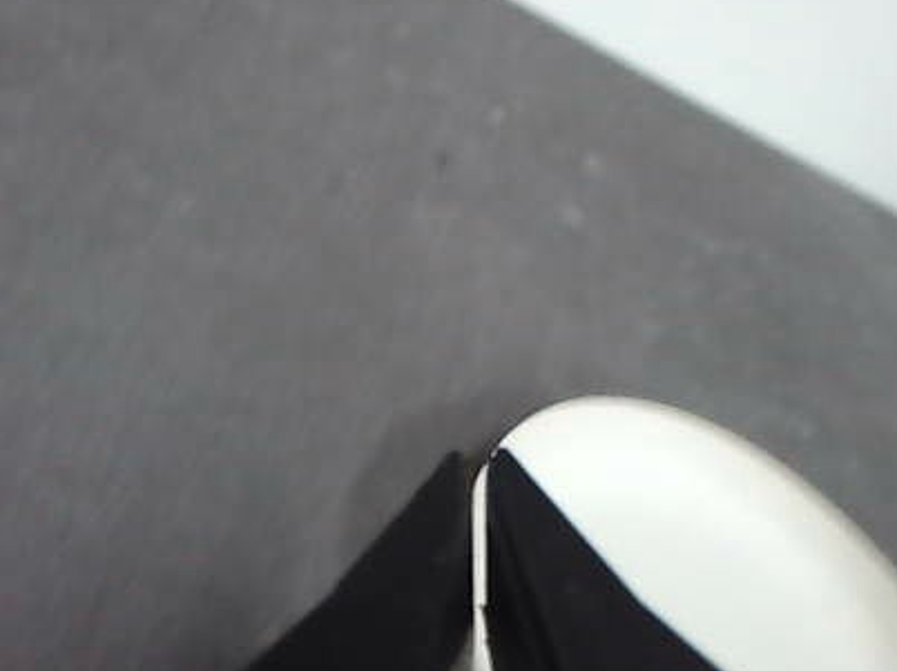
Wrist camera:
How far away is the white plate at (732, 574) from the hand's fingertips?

Approximately 27.3 centimeters.

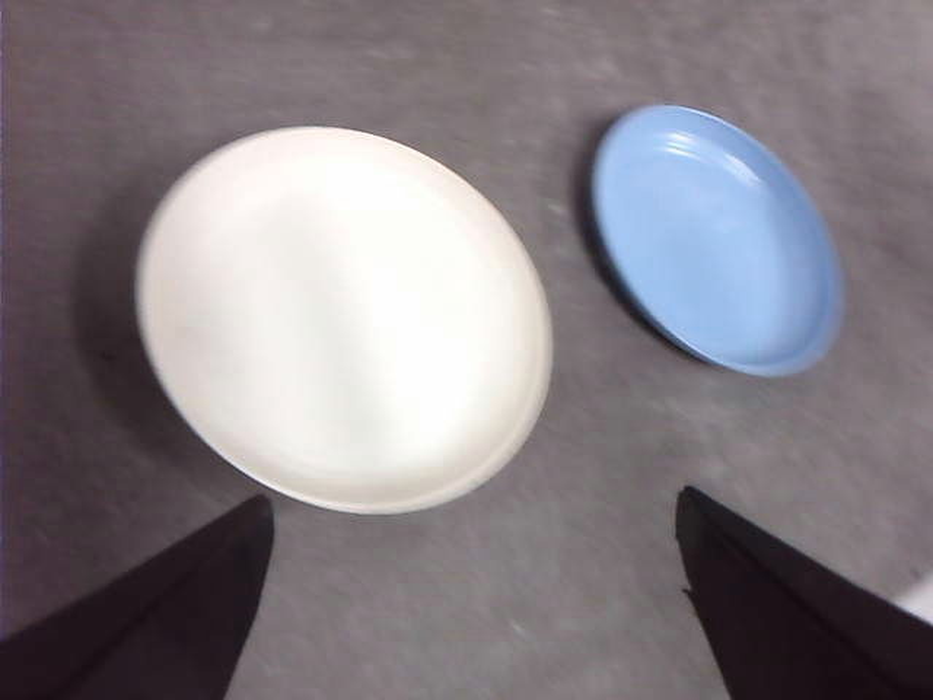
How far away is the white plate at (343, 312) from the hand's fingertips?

Approximately 23.9 centimeters.

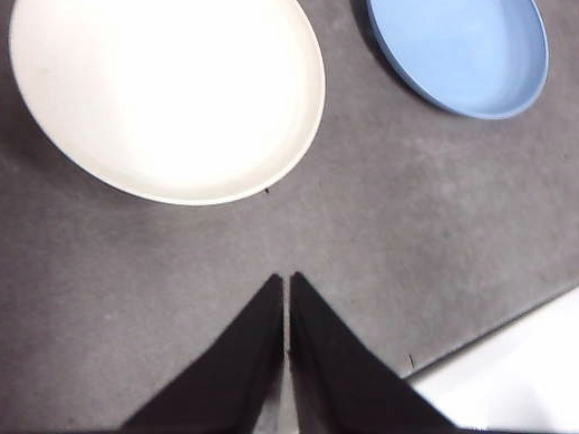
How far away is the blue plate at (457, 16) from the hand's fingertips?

Approximately 43.3 centimeters.

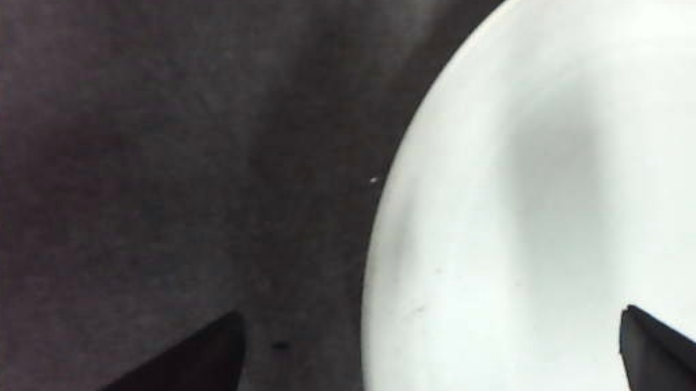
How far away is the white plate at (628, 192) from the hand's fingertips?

Approximately 8.1 centimeters.

